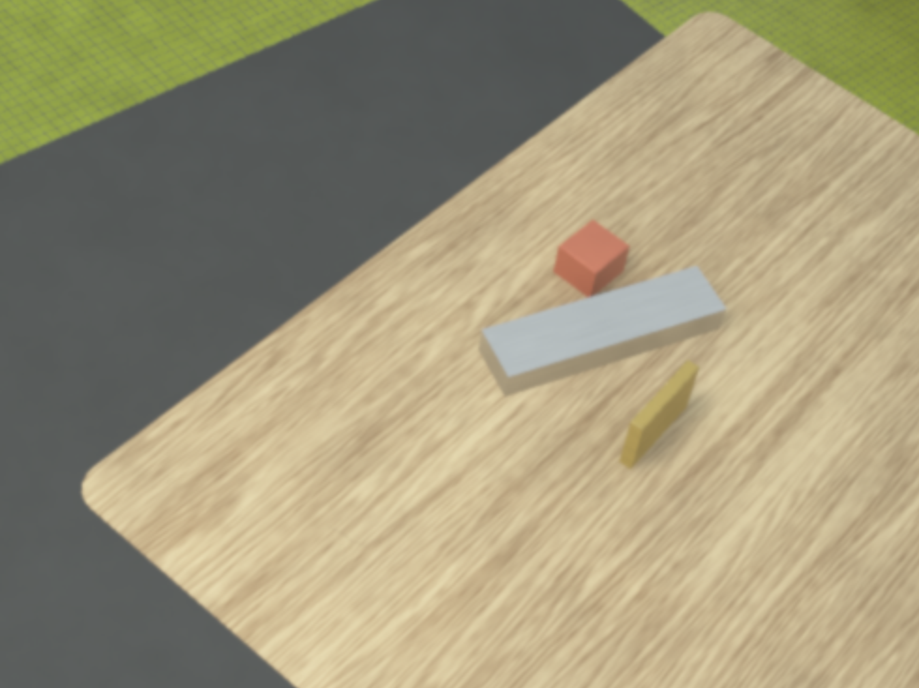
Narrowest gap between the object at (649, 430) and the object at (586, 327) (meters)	0.034
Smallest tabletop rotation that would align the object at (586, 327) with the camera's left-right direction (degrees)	24
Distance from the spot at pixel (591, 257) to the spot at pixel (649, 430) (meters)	0.115
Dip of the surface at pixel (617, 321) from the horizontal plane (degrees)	0
